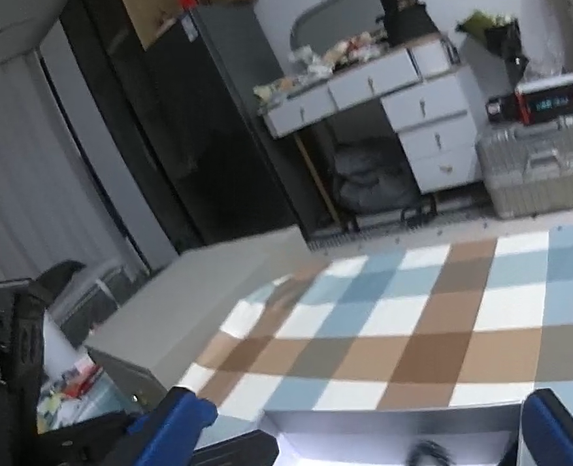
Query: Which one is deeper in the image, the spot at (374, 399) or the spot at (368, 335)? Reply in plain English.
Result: It would be the spot at (368, 335).
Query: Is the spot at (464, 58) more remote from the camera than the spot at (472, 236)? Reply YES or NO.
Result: YES
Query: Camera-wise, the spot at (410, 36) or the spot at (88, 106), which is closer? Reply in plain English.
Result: The spot at (410, 36) is closer to the camera.
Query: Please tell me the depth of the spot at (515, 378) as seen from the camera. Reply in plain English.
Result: About 0.25 metres from the camera.
